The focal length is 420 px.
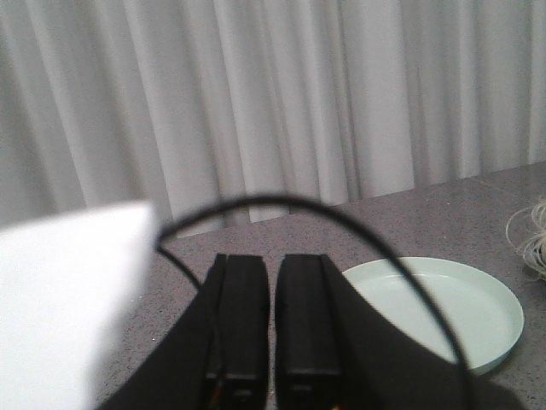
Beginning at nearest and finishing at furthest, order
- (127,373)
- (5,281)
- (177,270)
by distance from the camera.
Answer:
(5,281) < (127,373) < (177,270)

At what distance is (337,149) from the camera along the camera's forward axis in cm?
73.2

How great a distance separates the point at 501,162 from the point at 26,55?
0.850 metres

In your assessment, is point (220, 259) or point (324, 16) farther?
point (324, 16)

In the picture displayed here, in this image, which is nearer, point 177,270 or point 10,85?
point 177,270

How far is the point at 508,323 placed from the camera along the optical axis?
374mm

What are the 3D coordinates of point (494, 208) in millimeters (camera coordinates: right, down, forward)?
(329, 34, 630)

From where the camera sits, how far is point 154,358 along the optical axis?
0.235ft

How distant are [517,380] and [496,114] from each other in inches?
23.28

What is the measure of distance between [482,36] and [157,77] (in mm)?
566

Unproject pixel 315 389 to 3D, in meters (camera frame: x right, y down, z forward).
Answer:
(0.008, 0.037, 0.077)

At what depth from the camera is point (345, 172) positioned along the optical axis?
755 mm

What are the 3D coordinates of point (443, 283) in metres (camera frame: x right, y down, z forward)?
(0.182, 0.104, 0.453)

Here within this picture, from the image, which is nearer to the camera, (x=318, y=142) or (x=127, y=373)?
(x=127, y=373)

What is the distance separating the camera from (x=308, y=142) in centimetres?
74.4

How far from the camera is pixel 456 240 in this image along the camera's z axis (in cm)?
55.6

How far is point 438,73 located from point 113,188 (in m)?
0.600

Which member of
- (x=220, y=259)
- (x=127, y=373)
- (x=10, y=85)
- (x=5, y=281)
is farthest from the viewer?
(x=10, y=85)

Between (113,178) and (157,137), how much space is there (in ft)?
0.354

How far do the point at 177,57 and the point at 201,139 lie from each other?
136mm

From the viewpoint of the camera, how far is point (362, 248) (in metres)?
0.583

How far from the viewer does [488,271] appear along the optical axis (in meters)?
0.471

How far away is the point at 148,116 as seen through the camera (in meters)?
0.694
